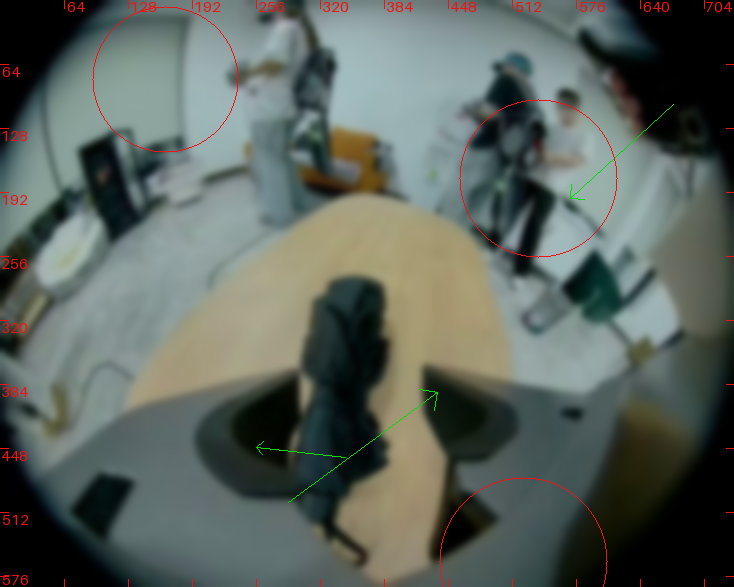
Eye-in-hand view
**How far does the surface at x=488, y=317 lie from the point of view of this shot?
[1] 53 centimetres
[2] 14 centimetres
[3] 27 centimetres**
3

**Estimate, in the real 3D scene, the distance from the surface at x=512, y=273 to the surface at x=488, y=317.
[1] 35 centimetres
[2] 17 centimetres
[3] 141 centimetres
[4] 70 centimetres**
3

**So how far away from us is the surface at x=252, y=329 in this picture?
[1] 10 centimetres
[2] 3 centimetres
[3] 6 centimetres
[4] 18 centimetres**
4

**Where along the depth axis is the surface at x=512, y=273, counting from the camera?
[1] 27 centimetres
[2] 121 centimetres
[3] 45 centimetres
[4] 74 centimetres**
2

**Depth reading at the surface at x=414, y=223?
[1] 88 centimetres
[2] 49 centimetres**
2

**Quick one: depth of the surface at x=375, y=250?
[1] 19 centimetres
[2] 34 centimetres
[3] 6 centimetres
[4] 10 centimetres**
2

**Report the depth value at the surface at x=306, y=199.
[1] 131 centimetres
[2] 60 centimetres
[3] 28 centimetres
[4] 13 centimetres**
1

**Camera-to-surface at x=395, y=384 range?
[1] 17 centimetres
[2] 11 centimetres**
1

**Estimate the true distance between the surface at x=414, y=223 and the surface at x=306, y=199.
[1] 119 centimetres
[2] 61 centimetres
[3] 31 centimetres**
1

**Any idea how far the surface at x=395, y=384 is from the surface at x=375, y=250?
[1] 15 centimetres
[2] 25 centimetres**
2

